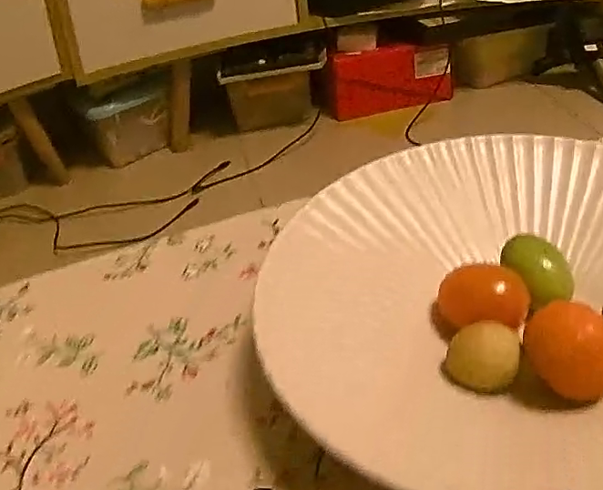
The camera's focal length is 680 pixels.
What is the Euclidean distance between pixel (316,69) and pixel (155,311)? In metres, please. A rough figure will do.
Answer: Around 0.99 metres.
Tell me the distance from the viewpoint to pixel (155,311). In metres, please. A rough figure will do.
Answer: It's about 0.31 metres away.
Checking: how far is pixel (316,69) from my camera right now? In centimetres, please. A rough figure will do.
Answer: 123 centimetres from the camera.
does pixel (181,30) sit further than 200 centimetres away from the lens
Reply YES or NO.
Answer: NO.
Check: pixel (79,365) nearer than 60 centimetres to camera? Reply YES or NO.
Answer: YES.
